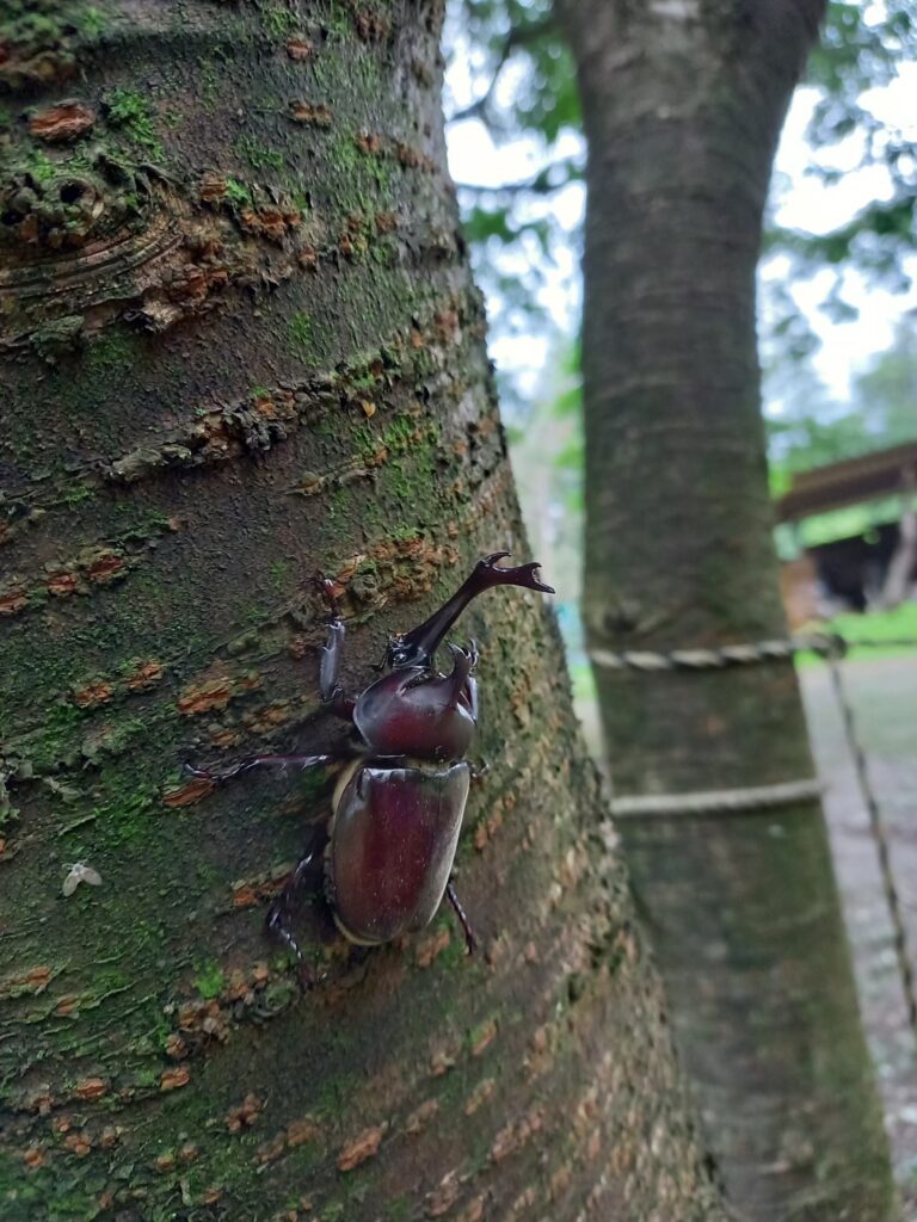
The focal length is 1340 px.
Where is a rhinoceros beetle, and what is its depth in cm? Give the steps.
Position in the image: (393, 778)
Opposite edges: (301, 962), (485, 559)
Span in the image = sqrt((485 - 301)**2 + (962 - 559)**2) = 443 px
Actual span ~ 7.0 cm
Distance = focal length * actual span / span in the image = 1340 * 7.0 / 443 = 21.2 cm
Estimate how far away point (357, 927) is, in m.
0.192
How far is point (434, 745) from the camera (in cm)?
23.1
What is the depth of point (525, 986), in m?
0.214
